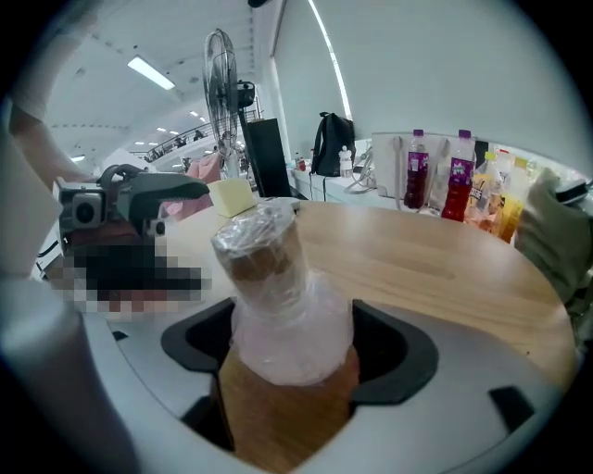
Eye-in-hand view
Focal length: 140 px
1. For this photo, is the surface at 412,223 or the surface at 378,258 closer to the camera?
The surface at 378,258 is closer to the camera.
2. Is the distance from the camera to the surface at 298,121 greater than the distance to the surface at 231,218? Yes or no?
yes
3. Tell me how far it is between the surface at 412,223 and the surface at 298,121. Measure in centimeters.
That's roughly 210 cm.
